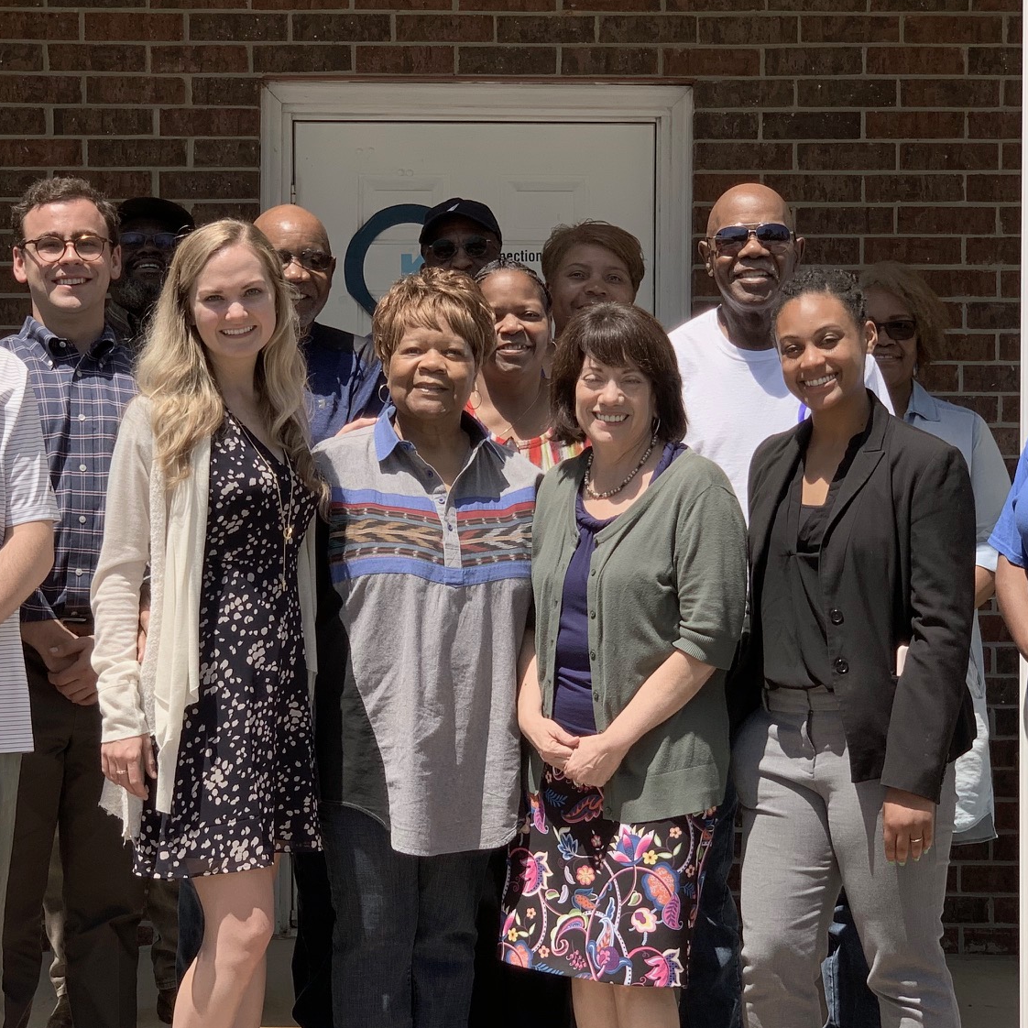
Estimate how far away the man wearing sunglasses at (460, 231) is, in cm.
455.1
